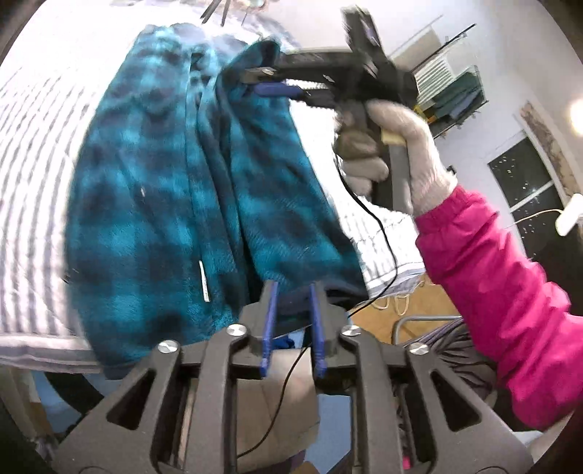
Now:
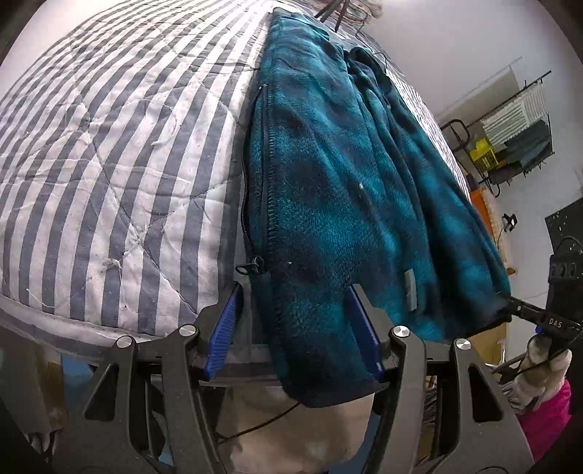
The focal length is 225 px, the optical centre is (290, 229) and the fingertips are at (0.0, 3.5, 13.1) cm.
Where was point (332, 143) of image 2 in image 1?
[131, 160]
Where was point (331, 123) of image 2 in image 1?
[142, 138]
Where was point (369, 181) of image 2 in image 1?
[170, 181]
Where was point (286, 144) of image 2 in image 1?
[87, 178]
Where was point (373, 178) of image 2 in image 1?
[178, 176]
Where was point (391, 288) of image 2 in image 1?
[181, 280]
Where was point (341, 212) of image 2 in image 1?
[126, 220]
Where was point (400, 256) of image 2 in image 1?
[195, 248]
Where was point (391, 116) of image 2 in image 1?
[225, 103]
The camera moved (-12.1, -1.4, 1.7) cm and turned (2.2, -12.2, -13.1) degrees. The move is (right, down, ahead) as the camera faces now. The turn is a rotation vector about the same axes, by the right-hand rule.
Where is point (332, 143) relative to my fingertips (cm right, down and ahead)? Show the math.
Match in image 1: (131, 160)
Lens distortion: too large to triangulate
Depth ~ 16.3 cm
Right of the camera ~ 3.2 cm
Down from the camera ~ -6.6 cm
Offset = (right, down, depth) - fingertips = (3.2, -6.6, 16.3) - (0.0, 3.5, 13.1) = (3.2, -10.1, 3.2) cm
Would the fingertips close on that exact spot? no
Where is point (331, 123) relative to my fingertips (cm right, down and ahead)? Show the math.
Match in image 1: (142, 138)
Lens distortion: too large to triangulate
Depth ~ 18.0 cm
Right of the camera ~ 3.6 cm
Down from the camera ~ -9.4 cm
Offset = (right, down, depth) - fingertips = (3.6, -9.4, 18.0) - (0.0, 3.5, 13.1) = (3.6, -12.9, 4.9) cm
Would the fingertips close on that exact spot? no
